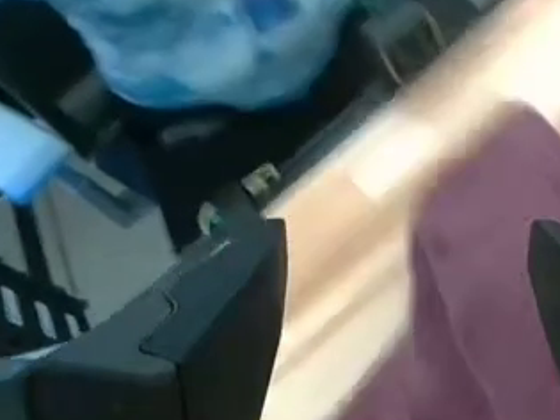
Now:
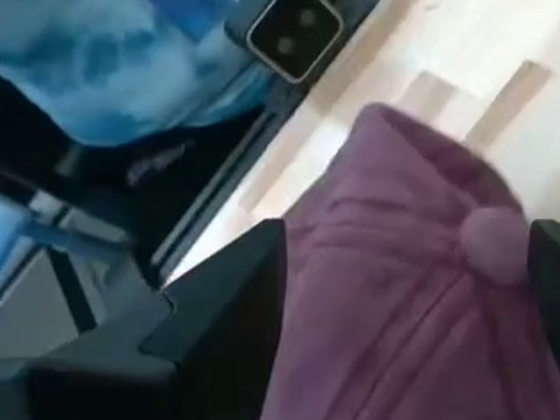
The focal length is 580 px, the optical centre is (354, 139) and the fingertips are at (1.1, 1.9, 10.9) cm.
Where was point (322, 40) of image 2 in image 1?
[424, 59]
